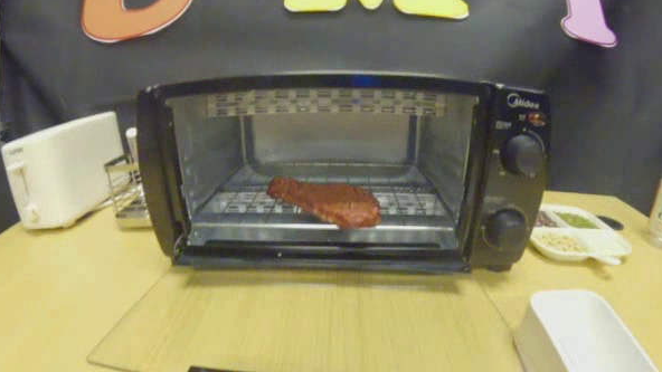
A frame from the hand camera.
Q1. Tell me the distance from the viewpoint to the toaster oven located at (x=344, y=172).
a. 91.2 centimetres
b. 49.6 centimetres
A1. b

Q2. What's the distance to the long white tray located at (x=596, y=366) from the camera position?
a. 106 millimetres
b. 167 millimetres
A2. b

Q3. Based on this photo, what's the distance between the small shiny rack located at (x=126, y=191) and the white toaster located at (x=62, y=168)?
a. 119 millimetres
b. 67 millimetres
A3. a

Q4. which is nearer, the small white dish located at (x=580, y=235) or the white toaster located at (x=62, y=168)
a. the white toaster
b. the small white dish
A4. b

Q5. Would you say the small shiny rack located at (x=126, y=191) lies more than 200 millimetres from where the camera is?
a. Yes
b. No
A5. a

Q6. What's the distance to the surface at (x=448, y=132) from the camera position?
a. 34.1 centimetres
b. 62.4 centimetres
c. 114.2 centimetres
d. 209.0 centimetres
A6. a

